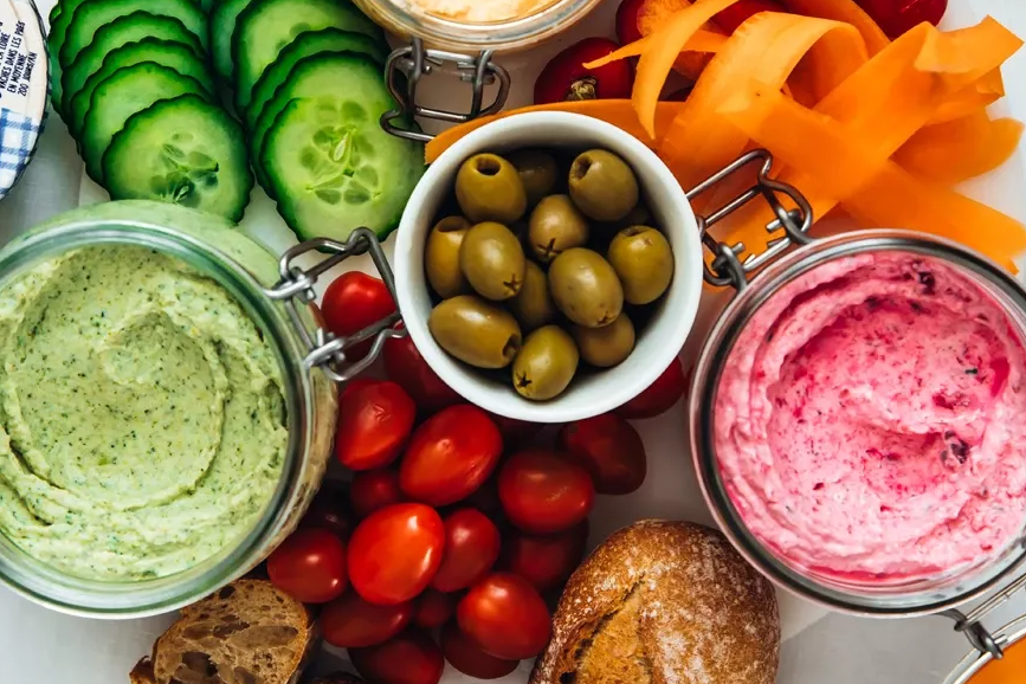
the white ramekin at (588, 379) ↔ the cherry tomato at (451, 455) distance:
5.0 centimetres.
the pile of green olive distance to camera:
38.7 centimetres.
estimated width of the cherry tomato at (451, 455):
2.4 centimetres.
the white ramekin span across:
7.6 centimetres.
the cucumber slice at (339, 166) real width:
4.3 centimetres.
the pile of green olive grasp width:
6.3 centimetres.
